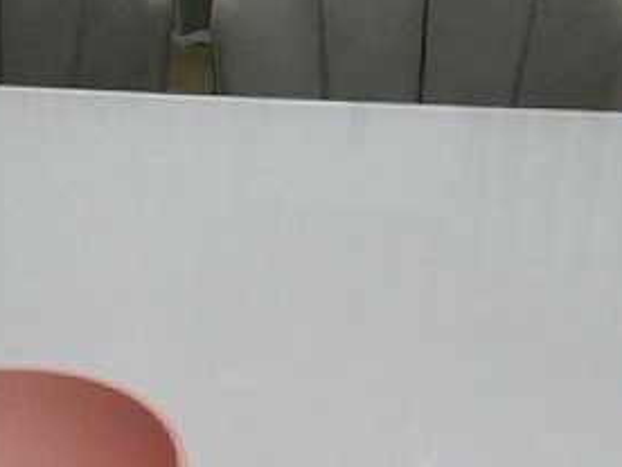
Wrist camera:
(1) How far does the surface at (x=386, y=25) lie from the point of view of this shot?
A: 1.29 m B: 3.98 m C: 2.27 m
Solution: A
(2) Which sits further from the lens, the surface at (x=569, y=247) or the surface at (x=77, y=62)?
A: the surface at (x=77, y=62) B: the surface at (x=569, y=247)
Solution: A
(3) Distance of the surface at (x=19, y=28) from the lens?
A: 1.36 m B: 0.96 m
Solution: A
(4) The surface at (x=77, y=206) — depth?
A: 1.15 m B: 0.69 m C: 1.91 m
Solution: B
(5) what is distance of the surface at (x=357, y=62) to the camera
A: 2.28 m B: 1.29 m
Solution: B
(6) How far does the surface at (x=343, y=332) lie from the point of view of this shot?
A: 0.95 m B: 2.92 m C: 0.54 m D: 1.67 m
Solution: C
